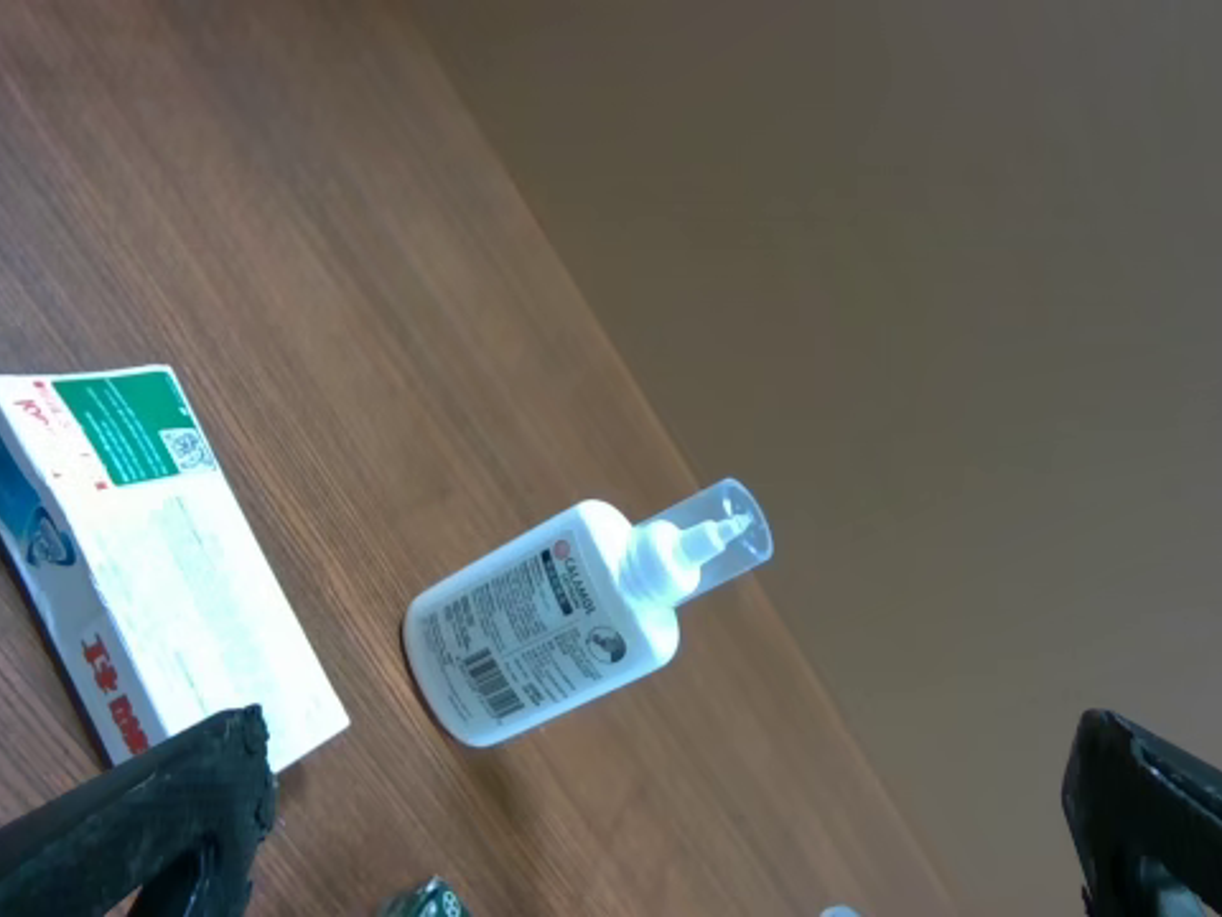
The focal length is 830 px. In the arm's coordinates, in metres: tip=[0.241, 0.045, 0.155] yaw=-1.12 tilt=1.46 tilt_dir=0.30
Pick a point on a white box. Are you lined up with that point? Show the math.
White box: pixel (92, 469)
Going straight down, the gripper lands: below the picture
Offset right in the picture ≈ -0.049 m
Offset up in the picture ≈ 0.109 m
Picture right, in the arm's axes = (cos(yaw), sin(yaw)) = (cos(-1.12), sin(-1.12)) = (0.436, -0.900)
Picture up, in the arm's axes = (-sin(yaw), cos(yaw)) = (0.900, 0.436)
Move = offset right × picture right + offset up × picture up = -0.049 × (0.436, -0.900) + 0.109 × (0.900, 0.436) = (0.077, 0.092) m
Goal = tip + move = (0.241, 0.045) + (0.077, 0.092) = (0.318, 0.137) m
Distance to move = √(0.077² + 0.092²) = 0.120 m
Lined up (within 0.02 m)? 0.120 ≥ 0.02, so no
